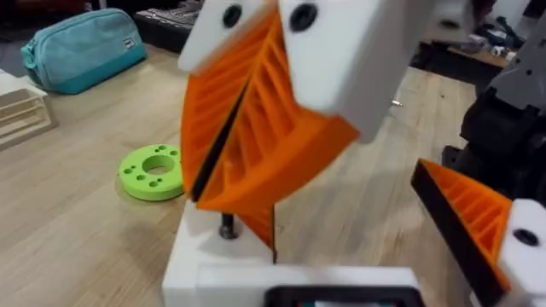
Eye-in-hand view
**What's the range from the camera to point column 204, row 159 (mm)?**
Its depth is about 136 millimeters.

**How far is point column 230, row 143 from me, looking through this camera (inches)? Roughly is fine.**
The depth is 5 inches.

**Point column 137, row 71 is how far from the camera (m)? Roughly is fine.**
Approximately 0.62 meters.

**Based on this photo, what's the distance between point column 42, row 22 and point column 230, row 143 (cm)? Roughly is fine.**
About 190 centimeters apart.

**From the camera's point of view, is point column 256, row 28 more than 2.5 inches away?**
Yes

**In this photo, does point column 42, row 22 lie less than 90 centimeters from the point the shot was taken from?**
No

